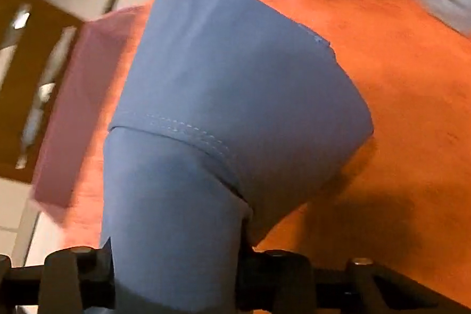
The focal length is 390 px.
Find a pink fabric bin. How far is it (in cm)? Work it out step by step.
Position in the image: (100, 43)
Edges: (42, 209), (112, 12)
Apparent size = sqrt((112 - 42)^2 + (209 - 12)^2) = 209 px
Physical size ≈ 41.8 cm
Distance from the camera = focal length * physical size / apparent size = 390 * 41.8 / 209 = 78.0 cm
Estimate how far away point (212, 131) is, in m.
0.093
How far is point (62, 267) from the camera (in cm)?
8.3
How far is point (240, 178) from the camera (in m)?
0.093
